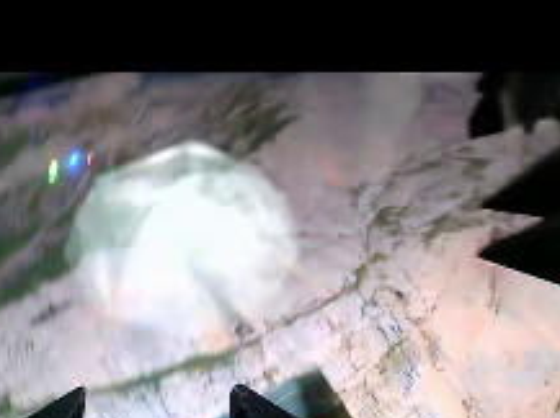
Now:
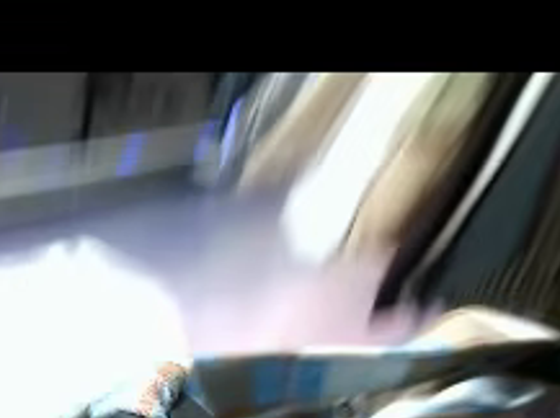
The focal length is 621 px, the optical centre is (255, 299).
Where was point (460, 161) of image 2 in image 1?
out of view
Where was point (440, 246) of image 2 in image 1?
out of view
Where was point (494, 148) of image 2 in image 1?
out of view
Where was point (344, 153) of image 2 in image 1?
out of view
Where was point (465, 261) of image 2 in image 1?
out of view
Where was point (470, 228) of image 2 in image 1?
out of view
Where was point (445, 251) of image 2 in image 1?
out of view
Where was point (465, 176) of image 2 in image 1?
out of view
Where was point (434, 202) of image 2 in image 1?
out of view
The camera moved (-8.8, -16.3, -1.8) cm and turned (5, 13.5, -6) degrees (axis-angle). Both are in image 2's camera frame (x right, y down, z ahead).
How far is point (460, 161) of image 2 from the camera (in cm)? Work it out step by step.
Match in image 1: out of view, so can't triangulate
Depth: about 84.3 cm
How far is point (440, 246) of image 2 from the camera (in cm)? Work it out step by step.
Match in image 1: out of view, so can't triangulate
Depth: about 88.5 cm
